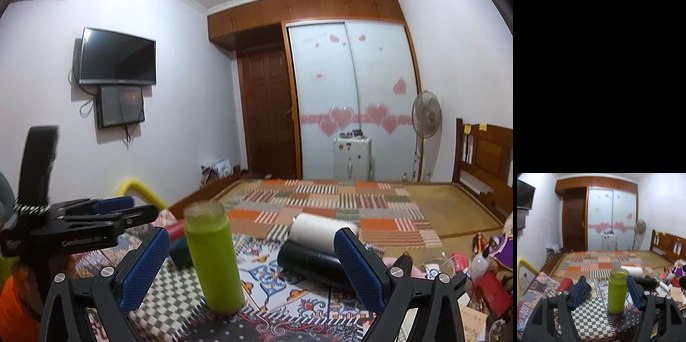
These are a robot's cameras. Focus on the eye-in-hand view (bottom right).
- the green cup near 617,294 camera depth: 8.2in
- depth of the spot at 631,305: 11.0in
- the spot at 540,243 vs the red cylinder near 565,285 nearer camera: The red cylinder near 565,285
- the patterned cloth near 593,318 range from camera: 9.2in
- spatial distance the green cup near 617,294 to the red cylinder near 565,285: 9.9in
